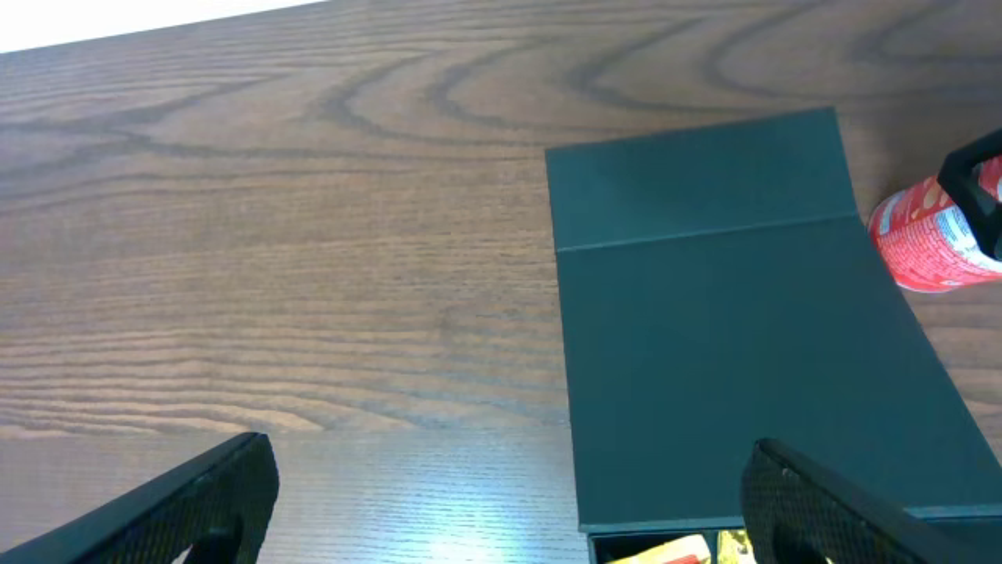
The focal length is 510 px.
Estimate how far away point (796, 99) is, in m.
0.35
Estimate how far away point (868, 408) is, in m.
0.26
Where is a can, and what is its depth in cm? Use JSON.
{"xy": [933, 227], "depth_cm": 27.0}
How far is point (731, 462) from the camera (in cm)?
26.1
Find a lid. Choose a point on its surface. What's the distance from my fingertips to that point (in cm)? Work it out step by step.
Where the fingertips would meet: pixel (499, 462), depth ≈ 9.5 cm
Lid: pixel (746, 339), depth ≈ 29.7 cm
Ahead = object depth - fingertip depth = 29.7 - 9.5 = 20.2 cm
Right of the fingertips ≈ 14.3 cm
Down from the fingertips ≈ -0.1 cm
Distance = sqrt(ahead^2 + right^2 + down^2) = sqrt(20.2^2 + 14.3^2 + (-0.1)^2) = 24.7 cm
